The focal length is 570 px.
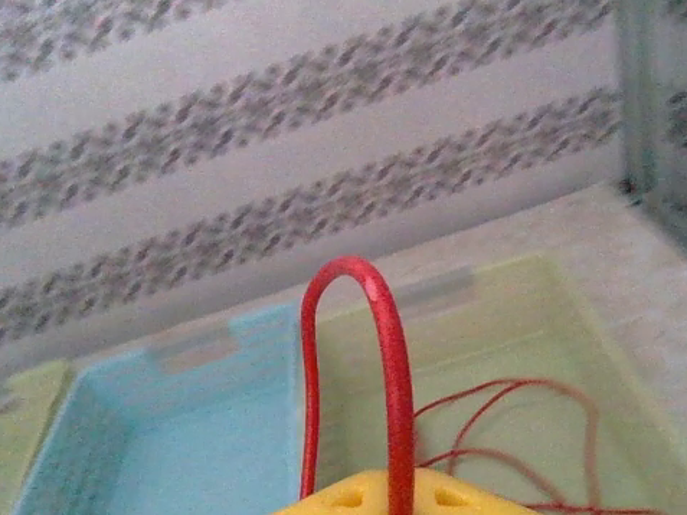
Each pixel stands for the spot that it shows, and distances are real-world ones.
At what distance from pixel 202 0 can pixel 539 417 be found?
0.480 m

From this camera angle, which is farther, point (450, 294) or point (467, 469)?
point (450, 294)

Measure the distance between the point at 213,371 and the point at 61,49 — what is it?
340 millimetres

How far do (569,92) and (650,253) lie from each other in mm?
209

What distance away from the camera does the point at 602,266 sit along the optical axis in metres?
0.530

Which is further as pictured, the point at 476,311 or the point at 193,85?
the point at 193,85

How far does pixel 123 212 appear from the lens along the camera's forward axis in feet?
2.152

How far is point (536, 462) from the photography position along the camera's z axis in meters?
0.380

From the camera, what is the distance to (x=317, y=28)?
0.574 m

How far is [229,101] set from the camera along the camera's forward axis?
1.984 ft

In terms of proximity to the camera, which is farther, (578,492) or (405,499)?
(578,492)

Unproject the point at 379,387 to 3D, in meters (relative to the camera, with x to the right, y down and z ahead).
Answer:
(0.032, 0.115, 0.493)

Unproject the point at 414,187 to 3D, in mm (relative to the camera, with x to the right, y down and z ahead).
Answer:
(83, -81, 665)

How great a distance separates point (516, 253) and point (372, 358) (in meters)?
0.212

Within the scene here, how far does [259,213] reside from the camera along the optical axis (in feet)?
2.193

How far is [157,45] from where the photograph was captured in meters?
0.573

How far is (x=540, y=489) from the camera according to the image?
0.363 meters

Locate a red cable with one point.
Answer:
(389, 368)
